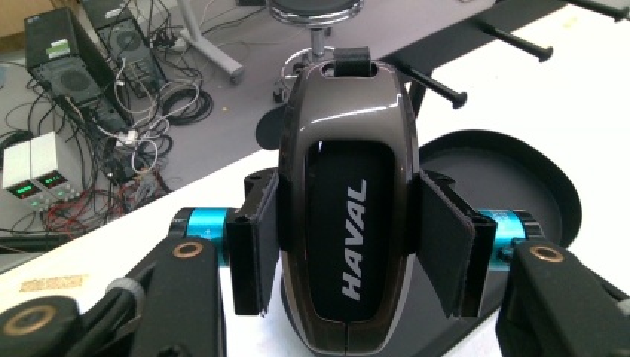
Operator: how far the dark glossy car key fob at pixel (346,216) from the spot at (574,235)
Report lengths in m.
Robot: 0.301 m
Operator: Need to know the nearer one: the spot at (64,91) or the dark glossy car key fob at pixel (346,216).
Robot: the dark glossy car key fob at pixel (346,216)
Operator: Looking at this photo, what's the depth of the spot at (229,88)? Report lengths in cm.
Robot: 149.9 cm
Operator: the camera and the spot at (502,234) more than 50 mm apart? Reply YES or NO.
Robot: YES
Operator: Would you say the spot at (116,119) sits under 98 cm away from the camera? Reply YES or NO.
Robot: NO
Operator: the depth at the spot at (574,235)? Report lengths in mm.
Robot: 284 mm
